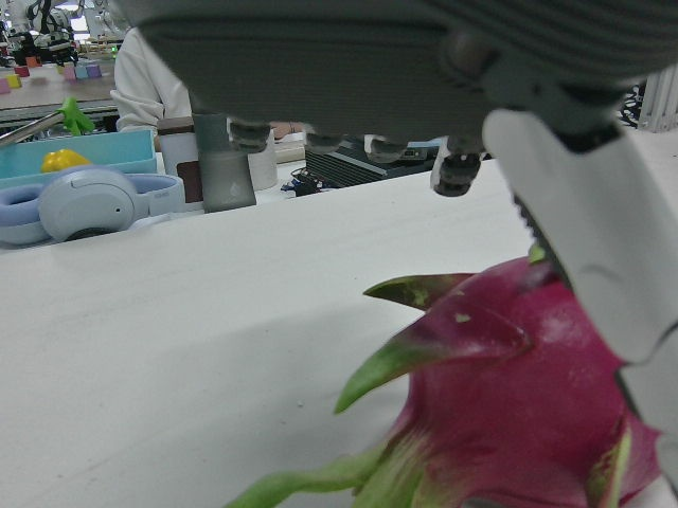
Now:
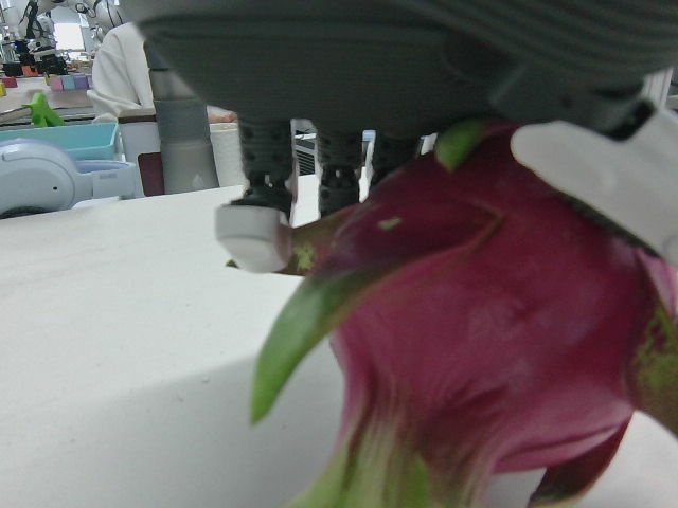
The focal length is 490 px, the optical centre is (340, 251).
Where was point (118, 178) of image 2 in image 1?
[170, 195]
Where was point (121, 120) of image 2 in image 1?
[160, 131]
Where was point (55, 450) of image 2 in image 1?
[190, 469]
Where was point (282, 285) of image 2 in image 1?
[345, 309]
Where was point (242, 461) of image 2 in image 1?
hidden
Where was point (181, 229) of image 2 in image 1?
[240, 250]
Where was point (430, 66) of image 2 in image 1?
on the gripper
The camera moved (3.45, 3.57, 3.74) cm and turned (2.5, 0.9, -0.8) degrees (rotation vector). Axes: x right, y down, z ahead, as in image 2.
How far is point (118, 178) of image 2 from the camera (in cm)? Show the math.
Match in image 1: (170, 195)
Lens distortion: small
With the camera's turn undone = (170, 195) rotated by (-2.5, -0.9, 0.8) degrees = (163, 214)
Shift in x = 163 - 118 = 45 px
Pixels from centre = 163 - 340 = -177 px
Depth = (focal length × move right - pixels from centre × move ahead) / shift = (490 × 3.45 - (-177) × 3.74) / 45 = (1690.5 - (-661.98)) / 45 = 2352.48 / 45 = 52.3 cm
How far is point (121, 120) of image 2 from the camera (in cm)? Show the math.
Match in image 1: (160, 131)
Lens distortion: small
With the camera's turn undone = (160, 131) rotated by (-2.5, -0.9, 0.8) degrees = (155, 150)
Shift in x = 155 - 121 = 34 px
Pixels from centre = 155 - 340 = -185 px
Depth = (focal length × move right - pixels from centre × move ahead) / shift = (490 × 3.45 - (-185) × 3.74) / 34 = (1690.5 - (-691.9)) / 34 = 2382.4 / 34 = 70.1 cm
